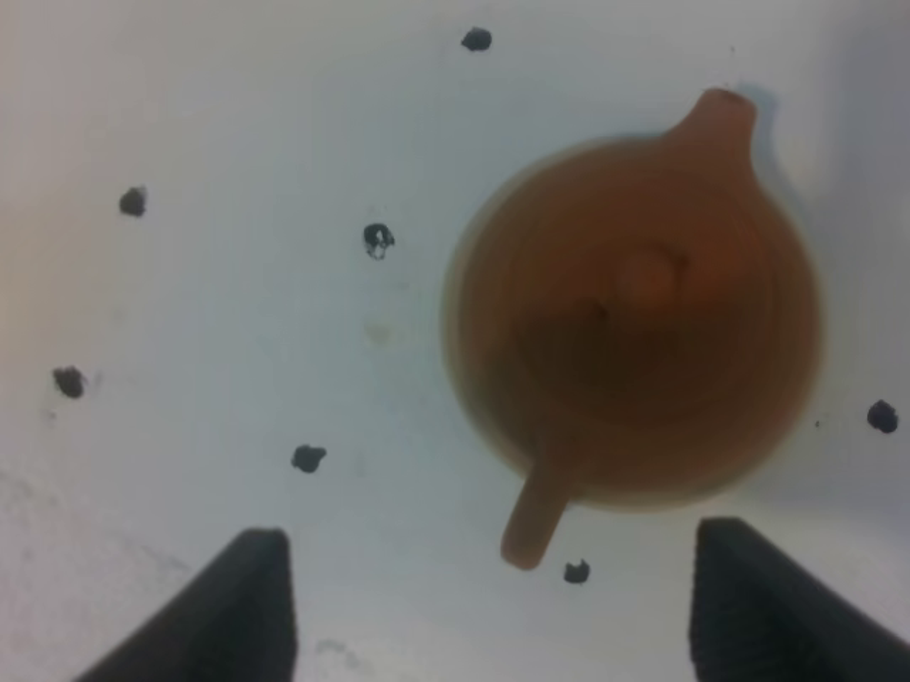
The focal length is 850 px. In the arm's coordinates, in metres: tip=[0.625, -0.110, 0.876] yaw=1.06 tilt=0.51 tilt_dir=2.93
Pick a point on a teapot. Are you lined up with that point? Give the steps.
Teapot: at (640, 320)
Where the gripper would land: (528, 510)
Error right in the picture ≈ 0.026 m
Error up in the picture ≈ 0.042 m
Picture right, in the arm's axes = (cos(yaw), sin(yaw)) = (cos(1.06), sin(1.06)) = (0.489, 0.872)
Picture up, in the arm's axes = (-sin(yaw), cos(yaw)) = (-0.872, 0.489)
Move = error right * picture right + error up * picture up = 0.026 * (0.489, 0.872) + 0.042 * (-0.872, 0.489) = (-0.024, 0.043) m
Target = tip + move = (0.625, -0.110) + (-0.024, 0.043) = (0.601, -0.067) m
Distance to move = sqrt((-0.024)^2 + 0.043^2) = 0.049 m
Lined up (within 0.02 m)? 0.049 >= 0.02, so no
